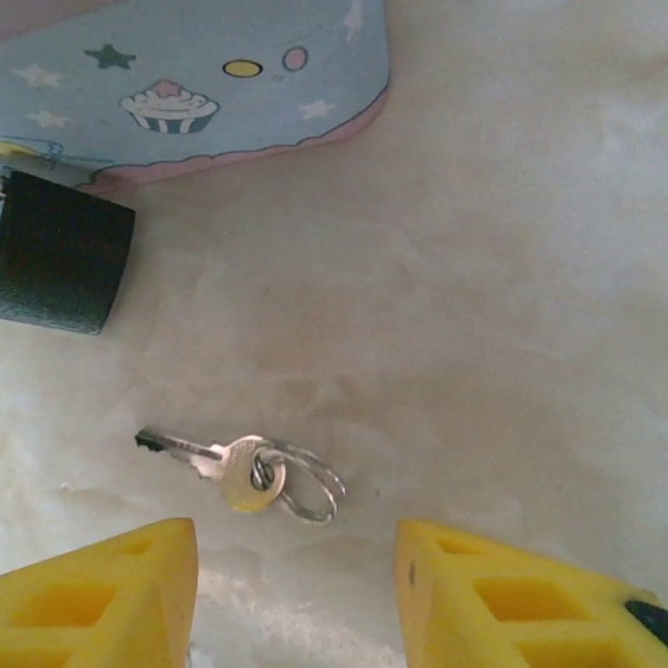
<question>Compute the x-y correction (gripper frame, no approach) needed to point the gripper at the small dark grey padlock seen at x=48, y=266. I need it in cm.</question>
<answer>left 5.5 cm / up 3.5 cm</answer>
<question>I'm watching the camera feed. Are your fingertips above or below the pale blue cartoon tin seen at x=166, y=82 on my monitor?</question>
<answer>below</answer>
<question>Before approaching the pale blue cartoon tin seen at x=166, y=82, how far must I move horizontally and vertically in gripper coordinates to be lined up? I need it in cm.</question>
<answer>left 2.2 cm / up 7.1 cm</answer>
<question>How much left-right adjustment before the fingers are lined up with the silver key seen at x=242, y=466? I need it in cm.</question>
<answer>left 1.3 cm</answer>
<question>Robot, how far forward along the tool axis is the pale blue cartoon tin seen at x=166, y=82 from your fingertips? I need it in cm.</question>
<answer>2.8 cm</answer>
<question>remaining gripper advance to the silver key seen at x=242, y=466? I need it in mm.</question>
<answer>29 mm</answer>
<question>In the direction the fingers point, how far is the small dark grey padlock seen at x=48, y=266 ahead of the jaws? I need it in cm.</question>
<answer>4.3 cm</answer>
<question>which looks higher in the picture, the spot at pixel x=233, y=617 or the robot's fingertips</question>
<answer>the robot's fingertips</answer>
